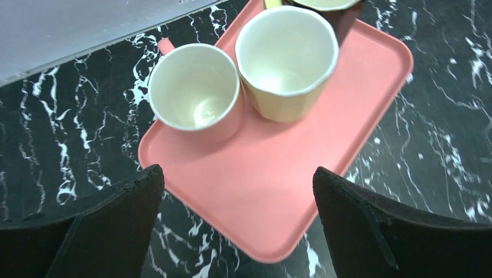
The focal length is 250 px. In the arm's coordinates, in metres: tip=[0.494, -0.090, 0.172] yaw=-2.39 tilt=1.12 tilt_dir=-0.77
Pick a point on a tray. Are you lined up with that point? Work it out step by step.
Tray: at (241, 182)
Going straight down, the gripper lands at: (253, 186)
Error right in the picture ≈ -0.014 m
Error up in the picture ≈ 0.005 m
Picture right, in the arm's axes = (cos(yaw), sin(yaw)) = (cos(-2.39), sin(-2.39)) = (-0.731, -0.683)
Picture up, in the arm's axes = (-sin(yaw), cos(yaw)) = (0.683, -0.731)
Move = error right * picture right + error up * picture up = -0.014 * (-0.731, -0.683) + 0.005 * (0.683, -0.731) = (0.014, 0.006) m
Goal = tip + move = (0.494, -0.090) + (0.014, 0.006) = (0.508, -0.084) m
Distance to move = sqrt(0.014^2 + 0.006^2) = 0.015 m
Lined up (within 0.02 m)? 0.015 < 0.02, so yes
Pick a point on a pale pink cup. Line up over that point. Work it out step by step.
Pale pink cup: at (195, 94)
Going straight down, the gripper lands at: (253, 186)
Error right in the picture ≈ -0.063 m
Error up in the picture ≈ 0.103 m
Picture right, in the arm's axes = (cos(yaw), sin(yaw)) = (cos(-2.39), sin(-2.39)) = (-0.731, -0.683)
Picture up, in the arm's axes = (-sin(yaw), cos(yaw)) = (0.683, -0.731)
Move = error right * picture right + error up * picture up = -0.063 * (-0.731, -0.683) + 0.103 * (0.683, -0.731) = (0.116, -0.032) m
Goal = tip + move = (0.494, -0.090) + (0.116, -0.032) = (0.610, -0.122) m
Distance to move = sqrt(0.116^2 + (-0.032)^2) = 0.120 m
Lined up already (within 0.02 m)? 0.120 >= 0.02, so no
